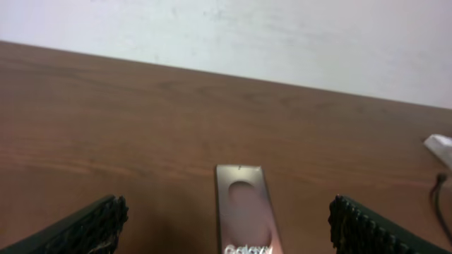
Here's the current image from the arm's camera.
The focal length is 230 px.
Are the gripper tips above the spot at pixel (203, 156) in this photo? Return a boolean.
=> False
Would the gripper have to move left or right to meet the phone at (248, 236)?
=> Right!
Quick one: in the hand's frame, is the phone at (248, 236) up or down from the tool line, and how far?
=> 6.9 in down
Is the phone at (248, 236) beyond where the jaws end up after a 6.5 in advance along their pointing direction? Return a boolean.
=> False
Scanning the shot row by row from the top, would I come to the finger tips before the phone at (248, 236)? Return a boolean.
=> True
